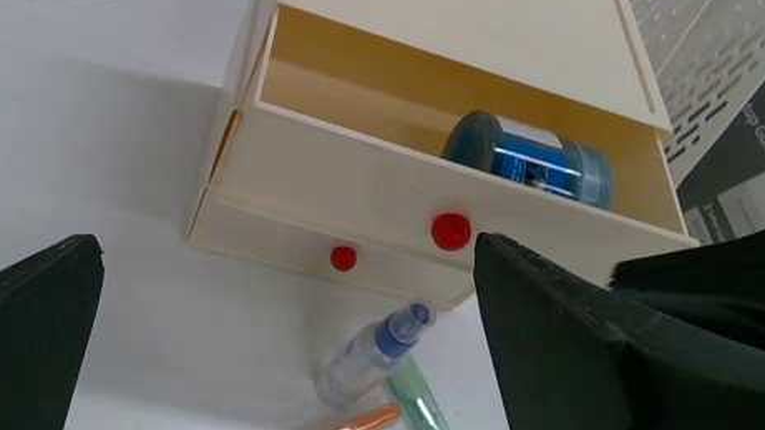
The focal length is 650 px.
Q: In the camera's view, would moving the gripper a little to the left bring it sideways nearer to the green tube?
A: No
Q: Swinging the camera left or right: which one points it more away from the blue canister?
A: Left
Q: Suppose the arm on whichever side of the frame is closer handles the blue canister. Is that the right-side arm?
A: Yes
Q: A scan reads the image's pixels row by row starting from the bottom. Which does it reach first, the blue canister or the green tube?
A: The green tube
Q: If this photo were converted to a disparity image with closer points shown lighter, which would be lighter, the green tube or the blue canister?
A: The blue canister
